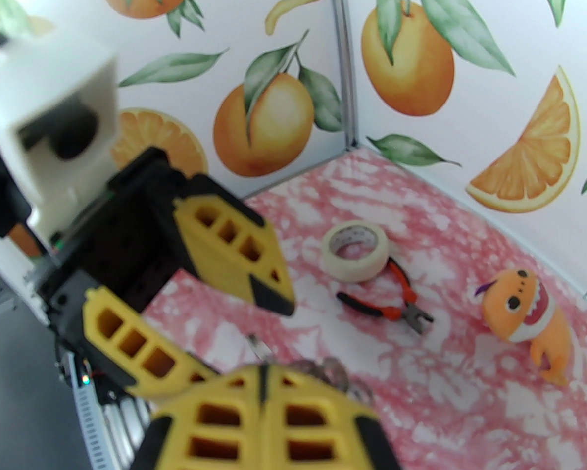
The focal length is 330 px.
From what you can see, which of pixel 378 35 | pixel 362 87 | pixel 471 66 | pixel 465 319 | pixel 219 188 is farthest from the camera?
pixel 362 87

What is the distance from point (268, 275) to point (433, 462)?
0.377 metres

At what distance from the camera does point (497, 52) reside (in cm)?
42.1

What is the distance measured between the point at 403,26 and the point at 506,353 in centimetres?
65.1

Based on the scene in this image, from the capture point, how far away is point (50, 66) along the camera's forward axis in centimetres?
6.1

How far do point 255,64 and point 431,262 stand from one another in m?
0.554

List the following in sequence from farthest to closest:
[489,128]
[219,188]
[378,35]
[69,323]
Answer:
[378,35] → [489,128] → [219,188] → [69,323]

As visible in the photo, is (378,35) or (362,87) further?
(362,87)

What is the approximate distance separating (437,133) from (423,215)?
19.0 centimetres

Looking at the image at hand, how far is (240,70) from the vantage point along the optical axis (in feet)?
2.149

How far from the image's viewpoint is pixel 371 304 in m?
0.507

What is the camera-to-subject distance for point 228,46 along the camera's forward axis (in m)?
0.610

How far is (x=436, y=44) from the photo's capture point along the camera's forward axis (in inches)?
20.79

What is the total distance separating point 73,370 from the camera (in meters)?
0.450

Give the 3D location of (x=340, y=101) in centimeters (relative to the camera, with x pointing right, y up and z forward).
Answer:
(13.3, 36.2, 84.6)

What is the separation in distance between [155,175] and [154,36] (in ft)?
1.824

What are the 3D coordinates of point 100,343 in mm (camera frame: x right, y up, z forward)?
(-66, -39, 96)

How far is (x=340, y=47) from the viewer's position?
73.7 cm

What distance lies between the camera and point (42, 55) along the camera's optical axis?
6.0 centimetres

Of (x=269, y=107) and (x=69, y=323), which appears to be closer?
(x=69, y=323)

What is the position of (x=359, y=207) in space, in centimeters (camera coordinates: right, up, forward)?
(13.8, 5.7, 68.1)

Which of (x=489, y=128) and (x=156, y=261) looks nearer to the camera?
(x=156, y=261)

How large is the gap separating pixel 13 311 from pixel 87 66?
814 millimetres
